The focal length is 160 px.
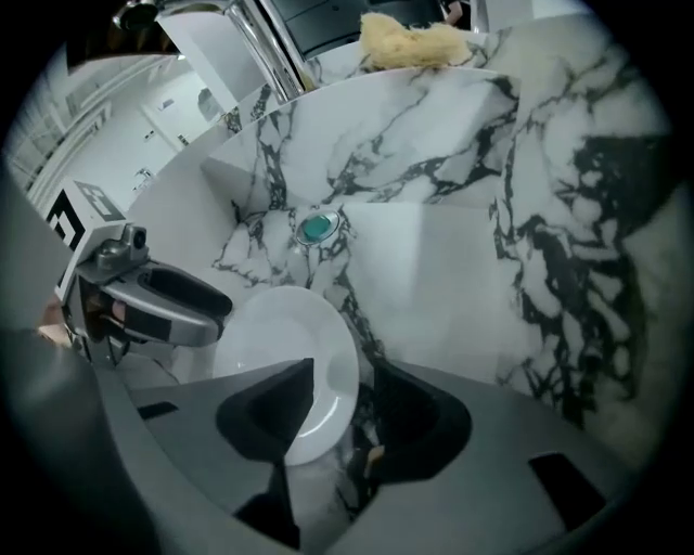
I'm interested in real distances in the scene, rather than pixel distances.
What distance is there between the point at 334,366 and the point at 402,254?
0.112 meters

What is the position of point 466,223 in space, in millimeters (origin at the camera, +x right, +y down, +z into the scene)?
(124, -55, 136)

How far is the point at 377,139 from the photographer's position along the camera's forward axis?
0.382 ft

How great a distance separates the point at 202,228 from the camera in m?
0.225

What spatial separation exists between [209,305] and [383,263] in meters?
0.182

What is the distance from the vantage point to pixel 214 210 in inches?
9.35

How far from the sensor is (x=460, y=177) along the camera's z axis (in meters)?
0.119

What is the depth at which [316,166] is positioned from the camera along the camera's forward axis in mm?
161

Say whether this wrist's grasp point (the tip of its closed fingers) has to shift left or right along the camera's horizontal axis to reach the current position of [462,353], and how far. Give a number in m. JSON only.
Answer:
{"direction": "right", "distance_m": 0.092}

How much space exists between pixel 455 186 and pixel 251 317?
0.783 ft

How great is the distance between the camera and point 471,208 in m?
0.140

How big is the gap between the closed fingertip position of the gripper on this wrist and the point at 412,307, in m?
0.070

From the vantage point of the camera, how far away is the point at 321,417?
10.5 cm

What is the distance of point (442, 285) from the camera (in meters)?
0.119

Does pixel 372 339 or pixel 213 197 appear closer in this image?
pixel 372 339

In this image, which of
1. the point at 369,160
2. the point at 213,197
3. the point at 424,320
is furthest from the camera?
the point at 213,197

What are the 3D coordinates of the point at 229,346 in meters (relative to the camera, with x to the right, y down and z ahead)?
(-0.116, 0.069, 0.142)

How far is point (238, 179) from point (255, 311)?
0.211 m

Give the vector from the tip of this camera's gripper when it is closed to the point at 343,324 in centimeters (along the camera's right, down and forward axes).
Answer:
(0.8, -1.9, 1.4)

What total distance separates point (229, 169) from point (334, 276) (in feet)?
0.759

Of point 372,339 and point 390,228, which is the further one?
point 390,228

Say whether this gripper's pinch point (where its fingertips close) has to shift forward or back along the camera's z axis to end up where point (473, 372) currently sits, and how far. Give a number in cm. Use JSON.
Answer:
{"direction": "back", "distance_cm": 2.1}

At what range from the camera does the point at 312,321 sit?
0.130 m

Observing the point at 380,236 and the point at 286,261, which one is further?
the point at 286,261

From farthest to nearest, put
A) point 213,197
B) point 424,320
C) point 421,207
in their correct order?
point 213,197
point 421,207
point 424,320

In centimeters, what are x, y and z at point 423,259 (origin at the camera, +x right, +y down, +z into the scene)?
(7.1, -1.7, 13.4)
